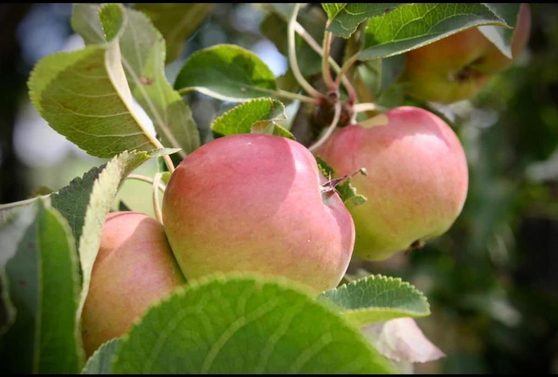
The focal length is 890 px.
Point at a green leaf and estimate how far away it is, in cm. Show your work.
Pixel: (246, 333)
Endpoints: (132, 331), (386, 362)
Span in pixels = sqrt((386 - 132)**2 + (362 - 331)**2) = 256 px
Real span ~ 6.8 cm
Distance from the camera = focal length * real span / span in pixels = 890 * 6.8 / 256 = 23.6 cm
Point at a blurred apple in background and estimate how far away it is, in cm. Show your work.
Pixel: (400, 179)
Endpoints: (396, 109), (405, 249)
Span in pixels = sqrt((405 - 396)**2 + (249 - 109)**2) = 140 px
Real span ~ 5.8 cm
Distance from the camera = focal length * real span / span in pixels = 890 * 5.8 / 140 = 36.9 cm
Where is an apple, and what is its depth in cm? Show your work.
Pixel: (258, 212)
Endpoints: (167, 185), (353, 242)
Span in pixels = sqrt((353 - 167)**2 + (242 - 185)**2) = 195 px
Real span ~ 6.5 cm
Distance from the camera = focal length * real span / span in pixels = 890 * 6.5 / 195 = 29.7 cm
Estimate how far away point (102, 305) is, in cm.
29.1
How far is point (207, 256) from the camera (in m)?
0.293
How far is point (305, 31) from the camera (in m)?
0.434
